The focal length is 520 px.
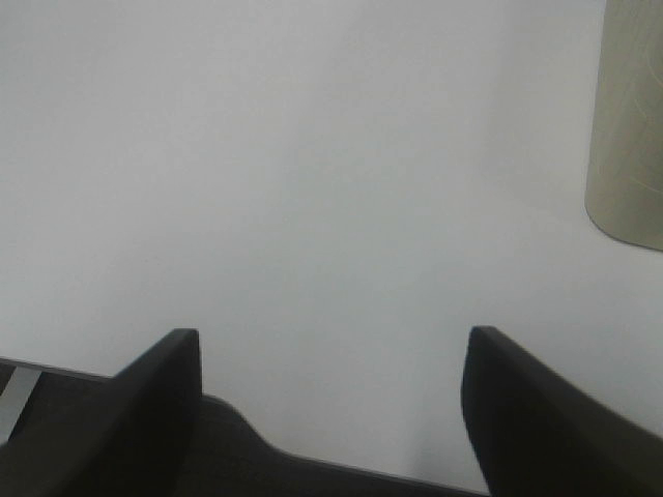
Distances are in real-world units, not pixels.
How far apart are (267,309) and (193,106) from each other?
0.681 feet

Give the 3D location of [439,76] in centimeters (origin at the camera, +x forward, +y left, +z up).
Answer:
(47.6, -9.9, 14.2)

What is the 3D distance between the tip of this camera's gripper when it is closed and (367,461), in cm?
22.0

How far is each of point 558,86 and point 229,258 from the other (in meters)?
0.327

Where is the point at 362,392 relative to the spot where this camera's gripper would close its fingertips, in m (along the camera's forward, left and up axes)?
(0.211, -0.019, -0.072)

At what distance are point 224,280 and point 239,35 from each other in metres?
0.263

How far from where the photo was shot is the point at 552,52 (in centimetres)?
49.0

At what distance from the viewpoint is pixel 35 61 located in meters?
0.492

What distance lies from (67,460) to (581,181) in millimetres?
422

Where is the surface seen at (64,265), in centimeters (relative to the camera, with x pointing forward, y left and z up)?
(38.1, 19.4, -2.5)

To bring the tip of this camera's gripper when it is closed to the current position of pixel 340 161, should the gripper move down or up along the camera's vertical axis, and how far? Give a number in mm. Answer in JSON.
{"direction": "up", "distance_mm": 89}

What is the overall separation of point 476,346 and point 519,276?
279 millimetres

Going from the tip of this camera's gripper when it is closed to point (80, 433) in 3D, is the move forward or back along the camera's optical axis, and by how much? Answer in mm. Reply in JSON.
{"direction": "back", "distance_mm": 45}

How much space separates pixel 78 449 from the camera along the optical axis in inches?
2.77

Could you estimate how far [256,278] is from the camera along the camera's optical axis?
0.374 metres

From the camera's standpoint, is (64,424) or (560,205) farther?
(560,205)

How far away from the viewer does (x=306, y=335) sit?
35.1cm

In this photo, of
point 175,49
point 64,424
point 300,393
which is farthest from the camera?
point 175,49

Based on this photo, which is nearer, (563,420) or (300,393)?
(563,420)

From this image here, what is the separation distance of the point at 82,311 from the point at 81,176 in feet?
0.391

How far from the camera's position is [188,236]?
1.288ft

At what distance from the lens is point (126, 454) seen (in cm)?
8.0

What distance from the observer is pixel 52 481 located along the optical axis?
0.204ft

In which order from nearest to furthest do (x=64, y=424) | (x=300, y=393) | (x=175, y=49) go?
(x=64, y=424) < (x=300, y=393) < (x=175, y=49)

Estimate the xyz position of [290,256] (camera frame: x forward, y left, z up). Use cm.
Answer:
(38.3, 3.0, -1.9)

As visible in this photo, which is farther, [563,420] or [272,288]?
[272,288]

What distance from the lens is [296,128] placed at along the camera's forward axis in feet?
1.463
